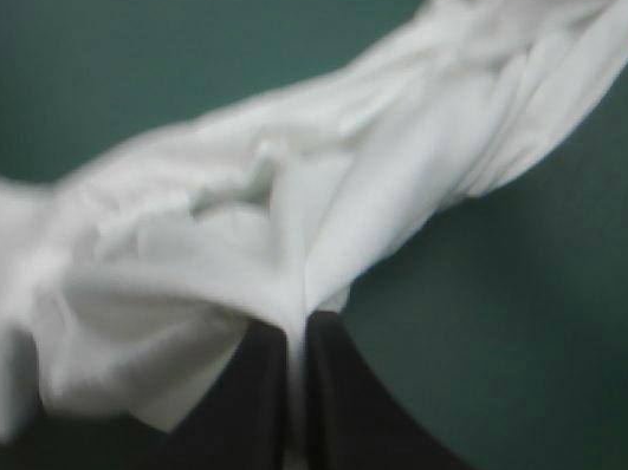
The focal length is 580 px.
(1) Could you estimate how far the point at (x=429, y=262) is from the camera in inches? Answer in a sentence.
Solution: The distance between the lens and the point at (x=429, y=262) is 16.8 inches.
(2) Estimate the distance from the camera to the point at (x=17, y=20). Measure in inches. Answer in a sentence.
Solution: The distance between the camera and the point at (x=17, y=20) comes out to 16.7 inches.
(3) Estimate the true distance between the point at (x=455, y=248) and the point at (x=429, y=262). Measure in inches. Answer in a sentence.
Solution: A string stretched from the point at (x=455, y=248) to the point at (x=429, y=262) would measure 0.9 inches.
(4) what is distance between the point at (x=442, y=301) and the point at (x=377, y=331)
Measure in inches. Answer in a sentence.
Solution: Taking depth into account, the point at (x=442, y=301) and the point at (x=377, y=331) are 2.1 inches apart.
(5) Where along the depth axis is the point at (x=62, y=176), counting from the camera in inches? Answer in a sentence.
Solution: The point at (x=62, y=176) lies at roughly 15.7 inches from the camera.
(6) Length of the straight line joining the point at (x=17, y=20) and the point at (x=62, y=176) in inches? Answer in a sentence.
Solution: In the real scene, the point at (x=17, y=20) and the point at (x=62, y=176) are separated by 5.2 inches, point to point.
